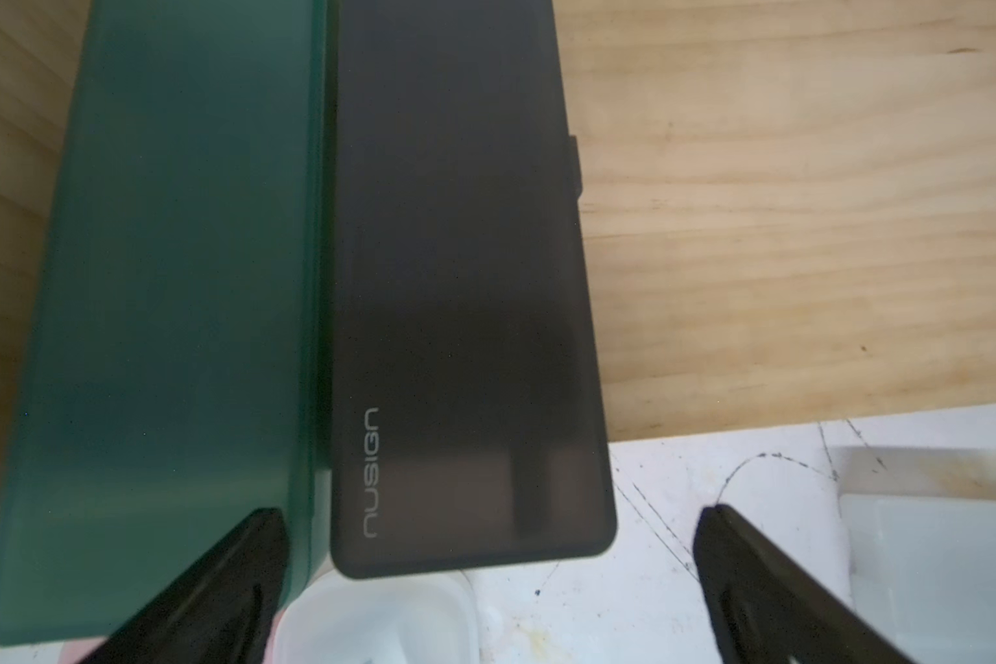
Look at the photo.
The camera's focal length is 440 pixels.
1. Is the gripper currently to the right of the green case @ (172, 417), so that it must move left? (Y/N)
Y.
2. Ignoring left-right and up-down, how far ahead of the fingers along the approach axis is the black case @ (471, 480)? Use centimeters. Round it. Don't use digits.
One centimetre.
